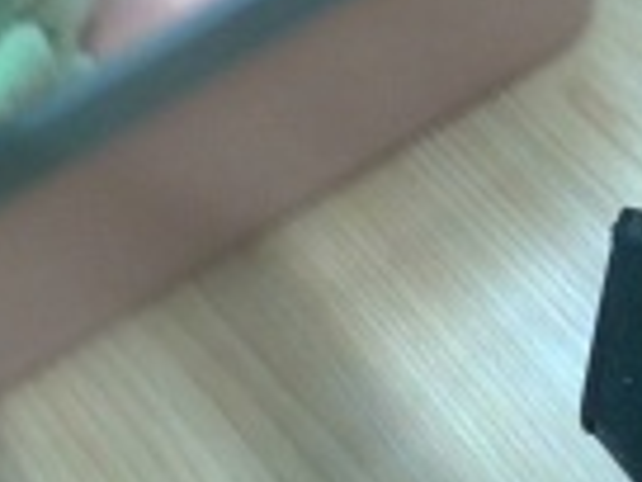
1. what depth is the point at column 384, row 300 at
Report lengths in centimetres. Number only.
25
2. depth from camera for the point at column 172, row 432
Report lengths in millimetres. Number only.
233
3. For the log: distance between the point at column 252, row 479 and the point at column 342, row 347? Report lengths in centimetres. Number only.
4
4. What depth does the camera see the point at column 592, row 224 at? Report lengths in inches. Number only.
10
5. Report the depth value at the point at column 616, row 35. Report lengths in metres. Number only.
0.28
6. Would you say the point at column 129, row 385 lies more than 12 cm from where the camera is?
Yes.
